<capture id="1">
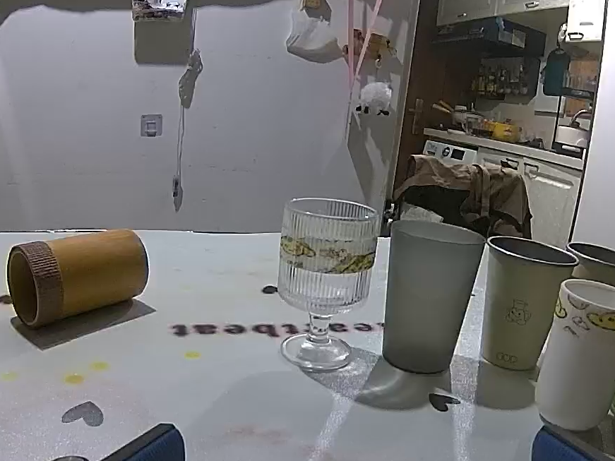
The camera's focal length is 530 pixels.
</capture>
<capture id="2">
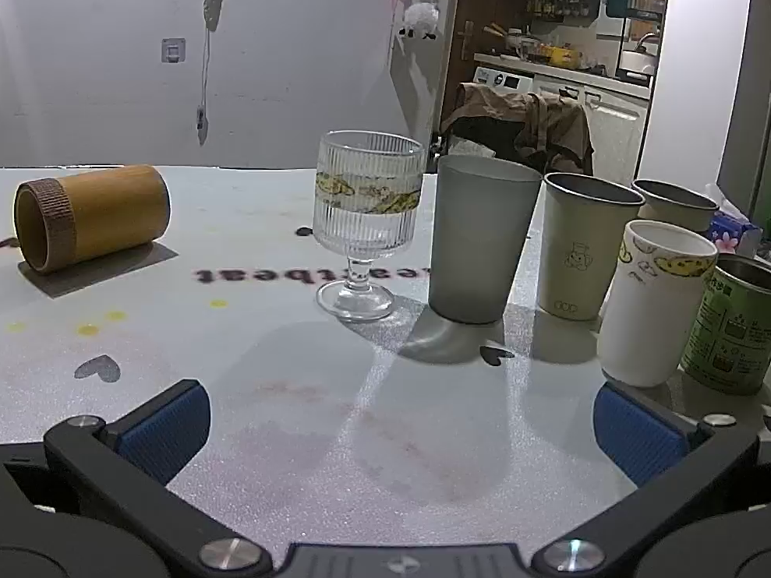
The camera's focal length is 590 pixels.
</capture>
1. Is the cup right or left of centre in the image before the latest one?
Right.
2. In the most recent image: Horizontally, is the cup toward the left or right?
Right.
